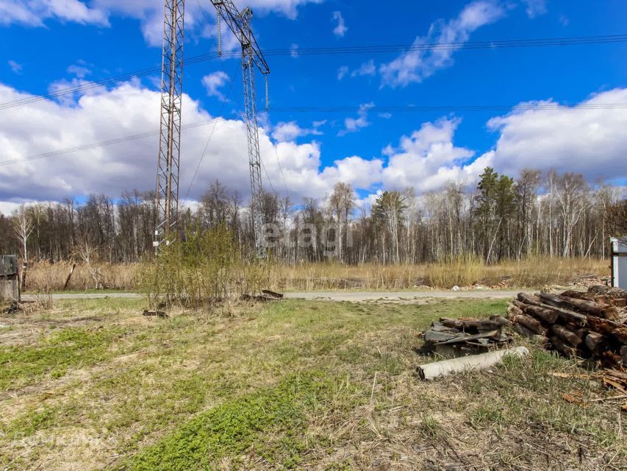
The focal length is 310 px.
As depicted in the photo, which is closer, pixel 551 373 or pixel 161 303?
pixel 551 373

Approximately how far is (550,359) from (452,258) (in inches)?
531

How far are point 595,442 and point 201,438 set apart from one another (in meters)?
3.07

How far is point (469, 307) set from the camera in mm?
8465

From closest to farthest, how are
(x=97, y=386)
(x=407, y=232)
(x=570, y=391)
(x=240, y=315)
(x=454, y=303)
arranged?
(x=570, y=391) → (x=97, y=386) → (x=240, y=315) → (x=454, y=303) → (x=407, y=232)

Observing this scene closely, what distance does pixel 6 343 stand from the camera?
5736 millimetres

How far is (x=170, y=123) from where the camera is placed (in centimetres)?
1543

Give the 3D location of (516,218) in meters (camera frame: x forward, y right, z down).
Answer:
(40.24, 25.93, -2.08)

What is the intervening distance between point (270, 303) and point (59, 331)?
5.29 metres

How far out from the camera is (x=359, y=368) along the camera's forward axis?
164 inches

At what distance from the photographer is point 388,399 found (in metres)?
3.20

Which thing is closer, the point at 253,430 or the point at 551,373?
the point at 253,430

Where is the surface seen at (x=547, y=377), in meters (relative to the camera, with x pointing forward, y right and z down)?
(3.51, 2.60, 1.59)

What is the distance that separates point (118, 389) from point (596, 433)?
4777 millimetres

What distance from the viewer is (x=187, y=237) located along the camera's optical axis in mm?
8415

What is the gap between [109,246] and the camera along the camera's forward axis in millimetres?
53250

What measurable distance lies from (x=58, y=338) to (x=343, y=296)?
9383mm

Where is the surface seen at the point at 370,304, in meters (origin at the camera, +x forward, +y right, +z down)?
(10.38, 1.88, 2.30)

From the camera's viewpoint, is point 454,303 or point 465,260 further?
point 465,260

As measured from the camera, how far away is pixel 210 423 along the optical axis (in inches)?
111

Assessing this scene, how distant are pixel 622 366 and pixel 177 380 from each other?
531cm

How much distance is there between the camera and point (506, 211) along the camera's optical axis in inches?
1499

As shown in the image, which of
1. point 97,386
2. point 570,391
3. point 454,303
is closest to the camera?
point 570,391
